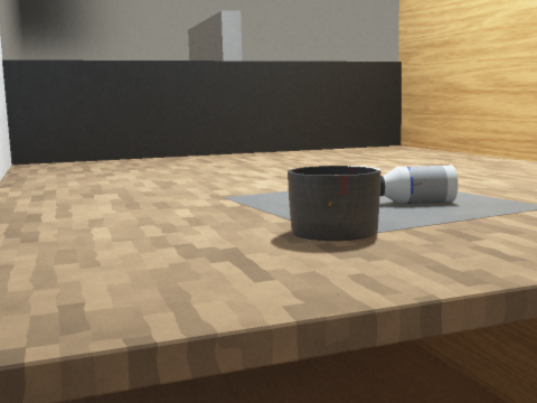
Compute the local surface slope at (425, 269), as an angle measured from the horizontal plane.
0 deg

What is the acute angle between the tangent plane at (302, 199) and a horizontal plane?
87 deg

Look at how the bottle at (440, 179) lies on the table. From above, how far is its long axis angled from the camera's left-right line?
4 deg

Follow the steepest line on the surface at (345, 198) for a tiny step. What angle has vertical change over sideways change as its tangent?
88 deg

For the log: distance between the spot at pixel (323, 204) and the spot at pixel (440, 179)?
0.28 m

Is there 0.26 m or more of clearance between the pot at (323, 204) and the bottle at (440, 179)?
no

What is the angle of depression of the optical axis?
9 deg

